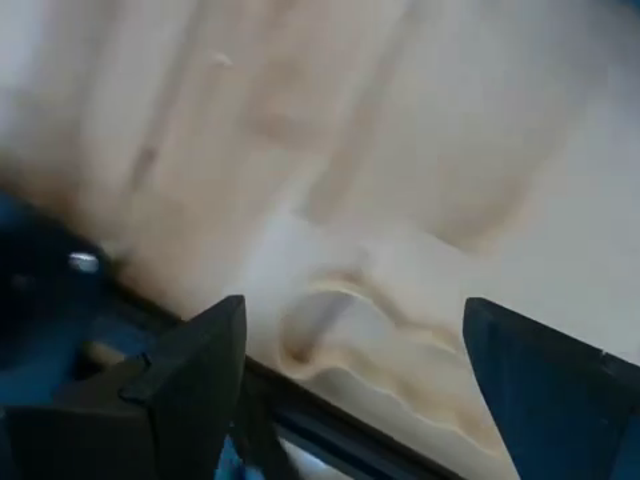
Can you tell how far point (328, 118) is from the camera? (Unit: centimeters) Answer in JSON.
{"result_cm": 20.2}
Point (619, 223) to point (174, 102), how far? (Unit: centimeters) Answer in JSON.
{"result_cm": 21.4}
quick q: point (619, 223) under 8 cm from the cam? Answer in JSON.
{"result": false}
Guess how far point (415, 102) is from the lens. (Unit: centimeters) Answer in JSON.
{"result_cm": 19.4}
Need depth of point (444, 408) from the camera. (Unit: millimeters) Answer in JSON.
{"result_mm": 225}
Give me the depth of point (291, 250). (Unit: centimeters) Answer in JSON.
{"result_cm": 21.9}
